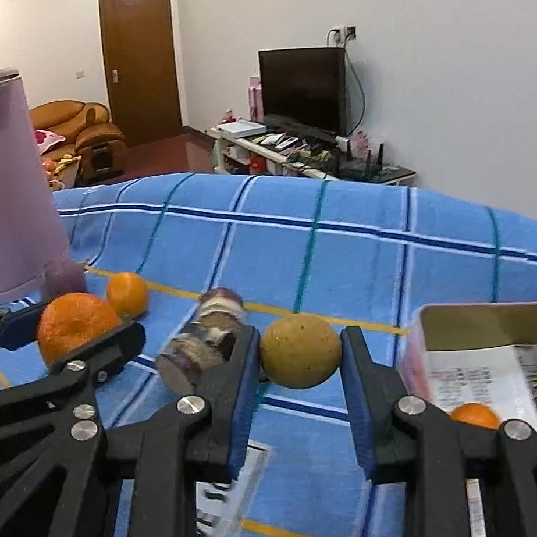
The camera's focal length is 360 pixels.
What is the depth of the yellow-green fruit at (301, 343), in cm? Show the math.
Real span ≈ 2.4 cm
Edges: (301, 313), (301, 388)
Apparent span = 388 - 313 = 75 px
Distance from the camera = focal length · real span / apparent span = 360 · 2.4 / 75 = 11.5 cm
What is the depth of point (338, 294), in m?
0.277
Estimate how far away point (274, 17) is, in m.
2.019
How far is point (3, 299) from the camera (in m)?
0.284
